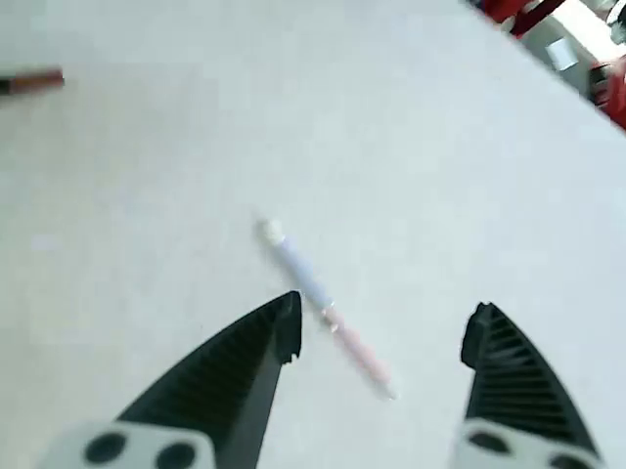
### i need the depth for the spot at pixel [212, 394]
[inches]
About 3.5 in.

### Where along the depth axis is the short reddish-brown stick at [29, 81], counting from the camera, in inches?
About 9.2 in.

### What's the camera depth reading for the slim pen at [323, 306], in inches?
About 11.5 in.

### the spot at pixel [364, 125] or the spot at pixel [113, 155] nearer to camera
The spot at pixel [113, 155].

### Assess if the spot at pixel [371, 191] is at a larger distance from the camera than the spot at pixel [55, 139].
Yes.

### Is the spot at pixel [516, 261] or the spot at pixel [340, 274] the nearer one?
The spot at pixel [340, 274].

